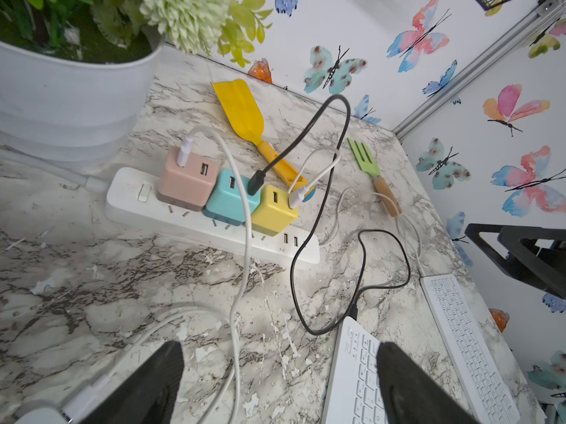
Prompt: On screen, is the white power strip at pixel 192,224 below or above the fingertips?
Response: The white power strip at pixel 192,224 appears above the fingertips in the photo.

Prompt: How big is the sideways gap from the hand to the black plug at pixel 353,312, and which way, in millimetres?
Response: The side offset from the fingertips to the black plug at pixel 353,312 works out to 100 mm right.

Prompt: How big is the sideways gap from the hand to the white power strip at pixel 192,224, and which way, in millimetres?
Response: The side offset from the fingertips to the white power strip at pixel 192,224 works out to 79 mm left.

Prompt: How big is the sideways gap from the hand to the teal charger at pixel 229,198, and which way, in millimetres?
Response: The side offset from the fingertips to the teal charger at pixel 229,198 works out to 41 mm left.

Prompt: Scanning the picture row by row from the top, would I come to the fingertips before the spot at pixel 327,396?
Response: Yes.

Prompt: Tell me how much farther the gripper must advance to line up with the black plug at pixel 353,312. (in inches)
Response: The fingertips would draw even with the black plug at pixel 353,312 after a forward move of 6.4 in.

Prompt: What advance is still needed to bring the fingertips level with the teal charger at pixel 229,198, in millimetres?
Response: Counting only the direction the gripper points, the teal charger at pixel 229,198 is ahead of the jaw tips by 129 mm.

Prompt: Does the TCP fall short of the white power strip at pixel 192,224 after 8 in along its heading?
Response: no

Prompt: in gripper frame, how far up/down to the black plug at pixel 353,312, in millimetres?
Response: For the arm to point straight at the black plug at pixel 353,312, its up/down shift in the gripper's own frame is 159 mm down.

